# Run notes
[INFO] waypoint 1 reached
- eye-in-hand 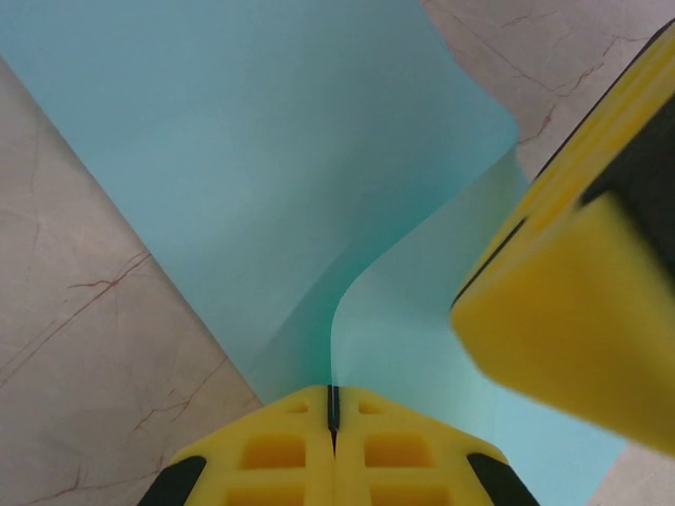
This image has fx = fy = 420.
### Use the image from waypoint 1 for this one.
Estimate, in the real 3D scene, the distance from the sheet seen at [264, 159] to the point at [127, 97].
3.1 cm

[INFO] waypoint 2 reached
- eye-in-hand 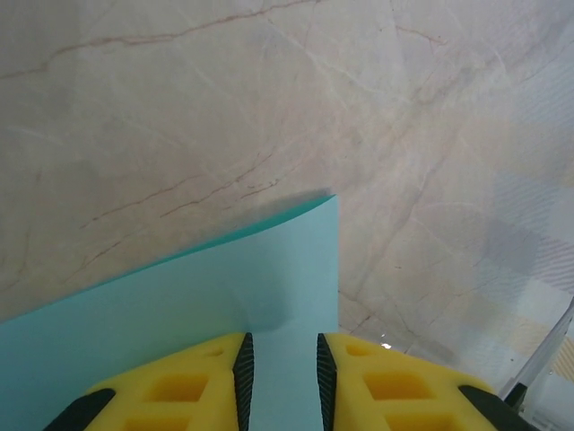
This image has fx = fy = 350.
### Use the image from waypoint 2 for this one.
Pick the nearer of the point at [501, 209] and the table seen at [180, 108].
the table seen at [180, 108]

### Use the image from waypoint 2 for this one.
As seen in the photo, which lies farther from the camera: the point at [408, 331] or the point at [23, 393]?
the point at [408, 331]

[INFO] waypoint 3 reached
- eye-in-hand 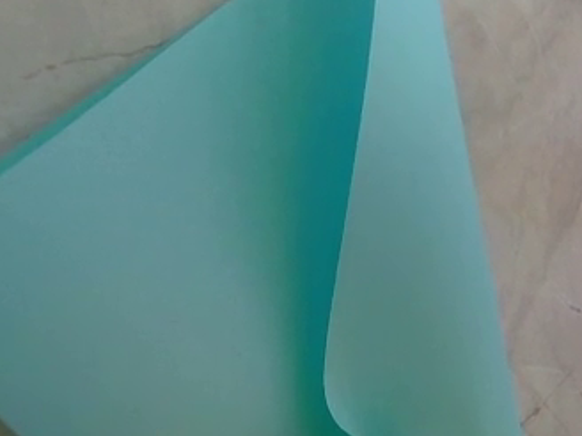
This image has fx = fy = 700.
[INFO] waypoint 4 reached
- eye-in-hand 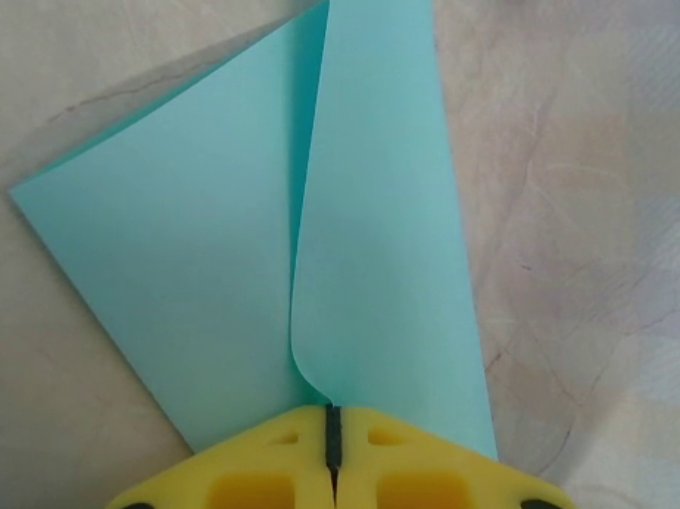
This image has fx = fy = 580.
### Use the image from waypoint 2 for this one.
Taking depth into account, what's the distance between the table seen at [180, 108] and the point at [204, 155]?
1.1 cm

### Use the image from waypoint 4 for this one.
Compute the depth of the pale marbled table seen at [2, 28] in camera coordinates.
5.8 cm

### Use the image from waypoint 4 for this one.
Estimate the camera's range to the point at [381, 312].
10.1 cm

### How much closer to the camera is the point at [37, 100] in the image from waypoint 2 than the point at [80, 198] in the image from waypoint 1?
3.0 cm

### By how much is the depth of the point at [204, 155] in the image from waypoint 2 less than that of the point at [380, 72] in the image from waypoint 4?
2.3 cm

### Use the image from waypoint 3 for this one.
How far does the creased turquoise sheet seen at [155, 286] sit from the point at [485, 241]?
6.5 cm

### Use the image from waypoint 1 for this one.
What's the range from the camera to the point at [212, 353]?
8.9 cm

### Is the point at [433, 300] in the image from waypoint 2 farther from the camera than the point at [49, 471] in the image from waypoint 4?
yes

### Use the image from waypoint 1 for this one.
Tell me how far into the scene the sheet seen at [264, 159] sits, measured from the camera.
9.6 cm

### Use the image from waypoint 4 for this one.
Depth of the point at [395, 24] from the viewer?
9.6 cm

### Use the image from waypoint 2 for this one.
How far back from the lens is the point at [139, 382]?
6.4 cm

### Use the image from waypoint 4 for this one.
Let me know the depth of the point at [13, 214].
6.1 cm

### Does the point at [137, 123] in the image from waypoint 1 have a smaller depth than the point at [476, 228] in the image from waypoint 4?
yes

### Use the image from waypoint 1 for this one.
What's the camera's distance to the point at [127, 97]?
8.7 cm

